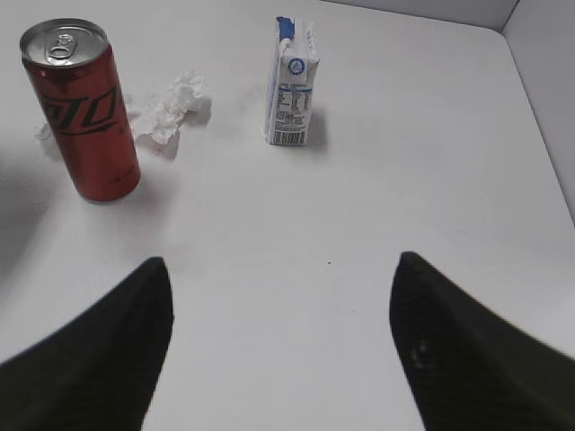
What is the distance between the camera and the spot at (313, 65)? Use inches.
14.8 in.
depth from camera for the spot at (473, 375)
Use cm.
7.7 cm.
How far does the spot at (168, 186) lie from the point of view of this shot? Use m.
0.399 m.
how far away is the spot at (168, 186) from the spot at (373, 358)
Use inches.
8.9 in.
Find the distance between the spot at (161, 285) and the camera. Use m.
0.110 m.
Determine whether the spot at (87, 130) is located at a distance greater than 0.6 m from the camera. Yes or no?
No.
